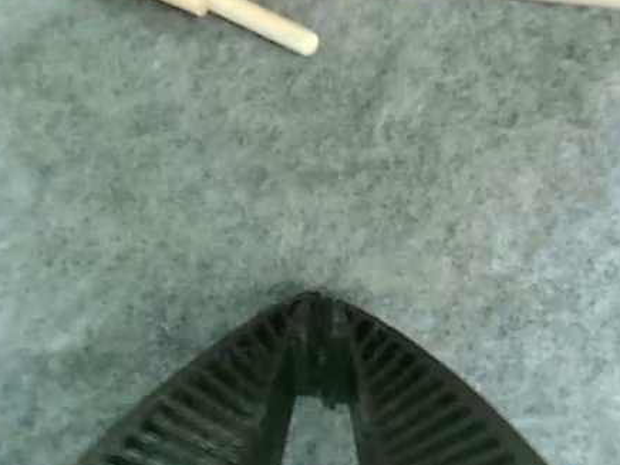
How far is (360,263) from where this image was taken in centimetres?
15.0

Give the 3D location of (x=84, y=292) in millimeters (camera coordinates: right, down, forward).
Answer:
(-54, 14, 160)

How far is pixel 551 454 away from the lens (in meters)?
0.139

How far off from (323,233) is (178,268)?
0.035 m

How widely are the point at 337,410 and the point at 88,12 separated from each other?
0.116 m

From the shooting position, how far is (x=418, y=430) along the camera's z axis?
0.309 ft

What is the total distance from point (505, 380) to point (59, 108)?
12.5 centimetres

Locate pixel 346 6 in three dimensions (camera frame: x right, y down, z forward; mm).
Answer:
(9, -56, 156)

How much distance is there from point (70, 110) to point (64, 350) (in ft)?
0.192

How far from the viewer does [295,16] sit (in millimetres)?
158

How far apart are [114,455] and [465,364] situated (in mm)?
80

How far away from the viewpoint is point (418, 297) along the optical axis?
0.147 metres

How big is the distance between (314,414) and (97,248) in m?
0.065

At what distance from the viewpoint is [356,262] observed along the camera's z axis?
0.150 metres

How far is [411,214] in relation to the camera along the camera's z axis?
14.9 centimetres

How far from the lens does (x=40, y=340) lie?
0.160 m

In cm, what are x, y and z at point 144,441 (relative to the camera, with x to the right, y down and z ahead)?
(-2.3, 2.9, 9.5)

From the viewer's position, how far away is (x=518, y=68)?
0.485 feet
